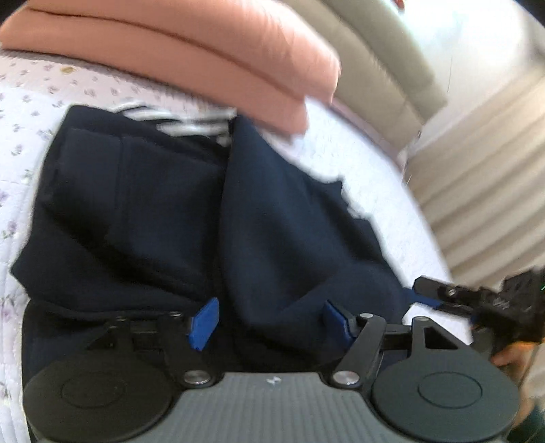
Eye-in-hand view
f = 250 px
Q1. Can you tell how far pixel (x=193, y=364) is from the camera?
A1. 6.6 centimeters.

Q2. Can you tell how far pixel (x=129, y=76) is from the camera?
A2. 25.3 centimeters.

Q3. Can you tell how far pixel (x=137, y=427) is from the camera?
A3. 3.9 centimeters.

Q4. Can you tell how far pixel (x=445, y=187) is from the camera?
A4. 155.7 centimeters.

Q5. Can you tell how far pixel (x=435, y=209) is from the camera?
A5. 161.9 centimeters.

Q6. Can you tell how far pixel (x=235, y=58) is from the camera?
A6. 30.7 centimeters.

